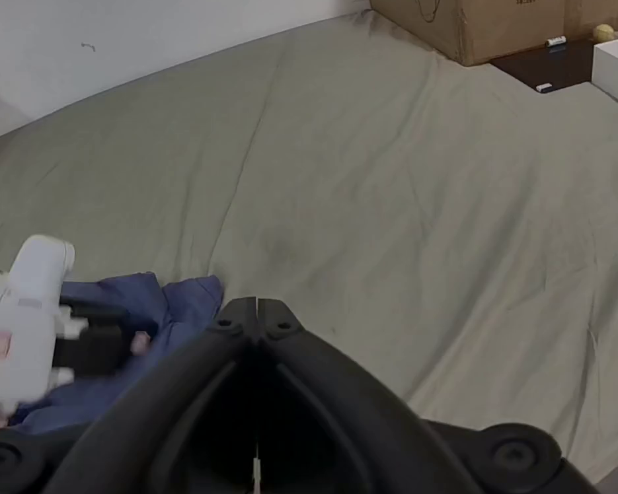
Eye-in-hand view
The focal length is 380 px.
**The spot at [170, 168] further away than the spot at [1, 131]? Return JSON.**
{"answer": false}

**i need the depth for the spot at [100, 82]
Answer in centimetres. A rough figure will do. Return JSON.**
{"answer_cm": 103}

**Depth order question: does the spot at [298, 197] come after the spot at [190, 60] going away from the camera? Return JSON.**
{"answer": false}

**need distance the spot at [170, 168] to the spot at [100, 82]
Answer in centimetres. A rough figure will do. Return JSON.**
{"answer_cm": 78}

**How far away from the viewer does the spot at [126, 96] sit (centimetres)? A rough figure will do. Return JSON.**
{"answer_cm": 93}

